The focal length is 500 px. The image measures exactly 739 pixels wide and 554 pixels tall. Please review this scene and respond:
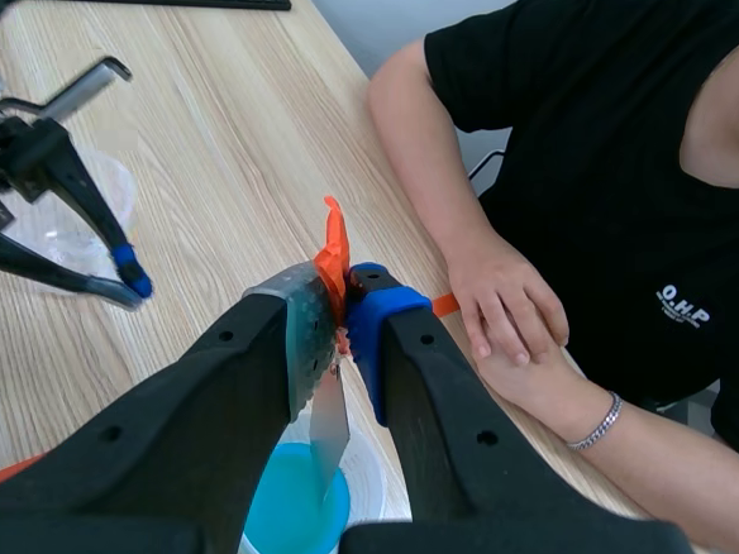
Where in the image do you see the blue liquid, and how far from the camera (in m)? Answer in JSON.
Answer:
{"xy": [286, 519], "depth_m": 0.345}

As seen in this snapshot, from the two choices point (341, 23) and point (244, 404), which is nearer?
point (244, 404)

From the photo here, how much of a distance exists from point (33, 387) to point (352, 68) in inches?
20.79

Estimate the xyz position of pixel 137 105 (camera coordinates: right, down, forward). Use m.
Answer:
(-0.242, -0.179, 0.518)

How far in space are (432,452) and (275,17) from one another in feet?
2.407

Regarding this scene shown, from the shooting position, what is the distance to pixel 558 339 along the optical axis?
44.6cm

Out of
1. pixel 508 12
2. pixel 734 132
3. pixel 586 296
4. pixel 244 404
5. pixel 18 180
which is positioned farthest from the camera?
pixel 586 296

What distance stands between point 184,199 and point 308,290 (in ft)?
1.329

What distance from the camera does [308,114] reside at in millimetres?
595

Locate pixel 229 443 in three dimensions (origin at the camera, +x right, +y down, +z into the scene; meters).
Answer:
(-0.023, 0.028, 0.084)

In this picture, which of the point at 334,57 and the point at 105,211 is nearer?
the point at 105,211

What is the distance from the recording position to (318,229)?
507mm

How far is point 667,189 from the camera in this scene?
46.3 cm

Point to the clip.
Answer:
(333, 239)

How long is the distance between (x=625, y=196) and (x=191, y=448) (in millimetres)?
519

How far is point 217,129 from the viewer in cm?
53.6

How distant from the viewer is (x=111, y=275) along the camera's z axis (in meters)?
0.409

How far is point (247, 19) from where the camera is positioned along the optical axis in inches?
25.82

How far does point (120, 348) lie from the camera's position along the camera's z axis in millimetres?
385
